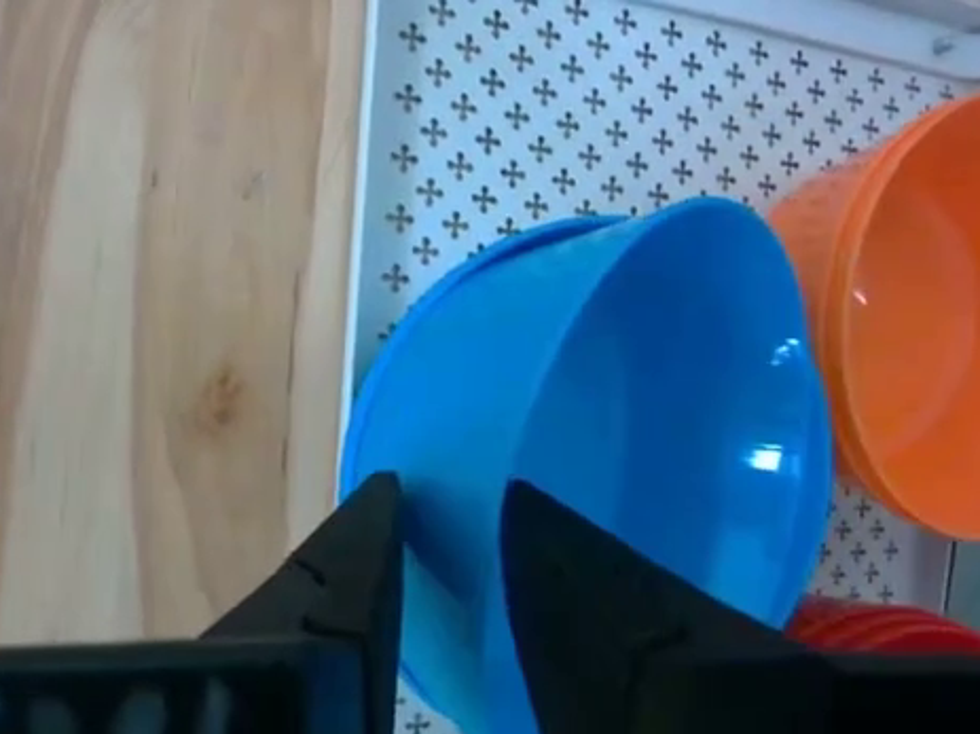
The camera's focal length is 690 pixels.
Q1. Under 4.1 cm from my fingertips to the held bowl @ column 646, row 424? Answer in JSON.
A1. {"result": false}

